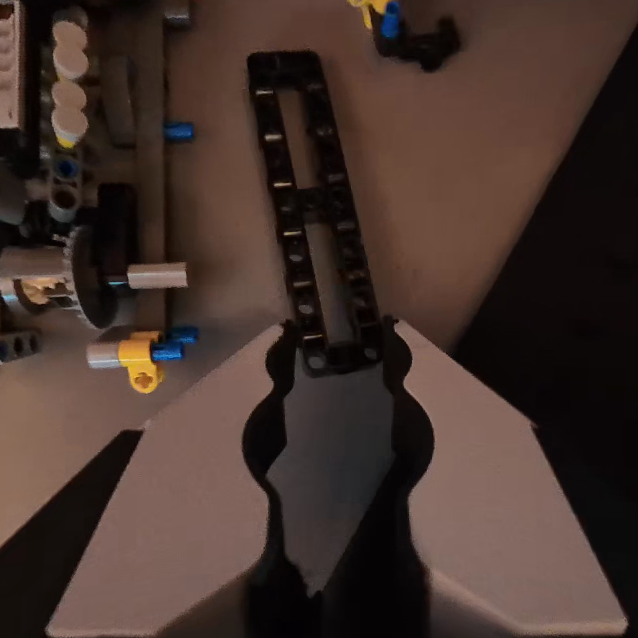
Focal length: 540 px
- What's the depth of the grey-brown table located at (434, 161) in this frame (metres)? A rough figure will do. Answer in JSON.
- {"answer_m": 0.18}
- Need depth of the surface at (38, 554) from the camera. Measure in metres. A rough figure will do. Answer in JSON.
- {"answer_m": 0.07}
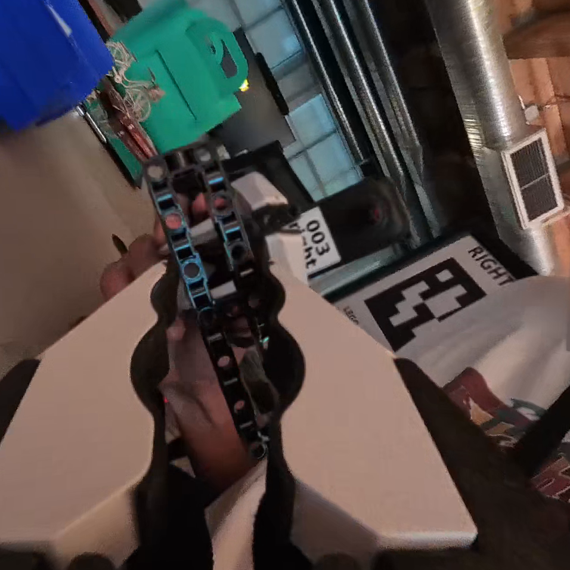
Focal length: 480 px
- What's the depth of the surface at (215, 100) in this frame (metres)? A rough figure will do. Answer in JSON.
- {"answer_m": 1.29}
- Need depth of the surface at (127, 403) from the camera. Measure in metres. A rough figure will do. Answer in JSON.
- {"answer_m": 0.08}
